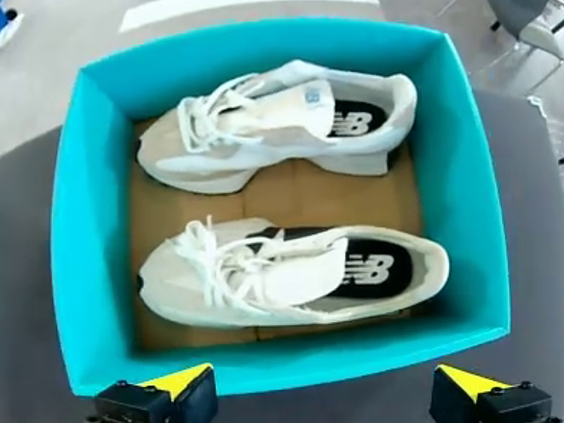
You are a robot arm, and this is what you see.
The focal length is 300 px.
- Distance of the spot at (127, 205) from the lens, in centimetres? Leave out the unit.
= 33.7
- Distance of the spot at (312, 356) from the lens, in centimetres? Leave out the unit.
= 22.5
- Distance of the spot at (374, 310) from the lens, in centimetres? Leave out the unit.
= 23.4
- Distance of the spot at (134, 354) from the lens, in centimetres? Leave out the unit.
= 28.2
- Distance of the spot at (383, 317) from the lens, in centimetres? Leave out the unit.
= 31.3
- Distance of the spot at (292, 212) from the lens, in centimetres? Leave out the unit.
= 33.8
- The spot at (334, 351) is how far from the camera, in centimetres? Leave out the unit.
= 22.9
